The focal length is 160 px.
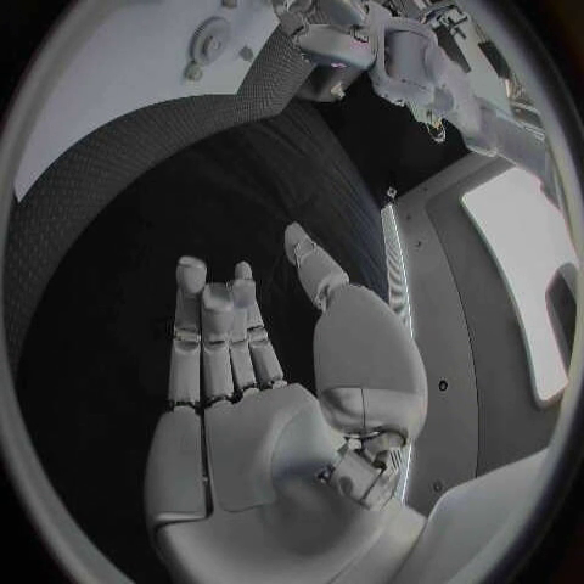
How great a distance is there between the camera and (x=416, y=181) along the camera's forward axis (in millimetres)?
2206

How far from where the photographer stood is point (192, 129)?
8.94 inches

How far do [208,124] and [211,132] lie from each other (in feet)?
0.096

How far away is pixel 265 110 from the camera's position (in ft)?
1.412

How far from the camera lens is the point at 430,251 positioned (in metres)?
1.746

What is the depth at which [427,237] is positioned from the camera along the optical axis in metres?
1.828

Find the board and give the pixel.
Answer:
(110, 86)

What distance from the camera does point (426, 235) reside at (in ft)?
6.091

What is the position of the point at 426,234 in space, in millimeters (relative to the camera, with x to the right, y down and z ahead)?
(2069, -681, 1863)

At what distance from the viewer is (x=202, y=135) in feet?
0.882

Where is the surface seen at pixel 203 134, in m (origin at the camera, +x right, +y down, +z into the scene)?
(-0.184, -0.276, 0.269)

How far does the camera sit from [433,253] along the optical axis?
1.679 m
